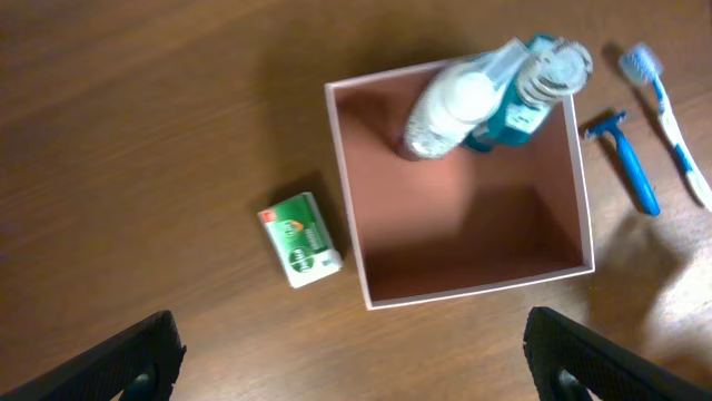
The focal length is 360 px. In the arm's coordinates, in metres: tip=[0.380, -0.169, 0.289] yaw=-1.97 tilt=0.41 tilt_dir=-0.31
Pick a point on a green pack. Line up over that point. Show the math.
Green pack: pixel (309, 257)
Going straight down, the gripper lands at: (368, 219)
Error right in the image: about -0.059 m
Error up in the image: about -0.037 m
Image right, in the arm's axes = (cos(yaw), sin(yaw)) = (cos(-1.97), sin(-1.97)) = (-0.389, -0.921)
Image up, in the arm's axes = (-sin(yaw), cos(yaw)) = (0.921, -0.389)
Move = error right * image right + error up * image up = -0.059 * (-0.389, -0.921) + (-0.037) * (0.921, -0.389) = (-0.011, 0.069) m
Target = tip + move = (0.380, -0.169) + (-0.011, 0.069) = (0.369, -0.100) m
Length of the move = sqrt((-0.011)^2 + 0.069^2) = 0.070 m
Lined up already (within 0.02 m)? 0.070 >= 0.02, so no
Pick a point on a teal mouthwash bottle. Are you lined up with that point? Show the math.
Teal mouthwash bottle: pixel (557, 68)
Going straight down, the gripper lands at: (368, 219)
Error right in the image: about 0.108 m
Error up in the image: about 0.106 m
Image right, in the arm's axes = (cos(yaw), sin(yaw)) = (cos(-1.97), sin(-1.97)) = (-0.389, -0.921)
Image up, in the arm's axes = (-sin(yaw), cos(yaw)) = (0.921, -0.389)
Move = error right * image right + error up * image up = 0.108 * (-0.389, -0.921) + 0.106 * (0.921, -0.389) = (0.056, -0.141) m
Target = tip + move = (0.380, -0.169) + (0.056, -0.141) = (0.436, -0.310) m
Length of the move = sqrt(0.056^2 + (-0.141)^2) = 0.152 m
Lined up (within 0.02 m)? 0.152 >= 0.02, so no
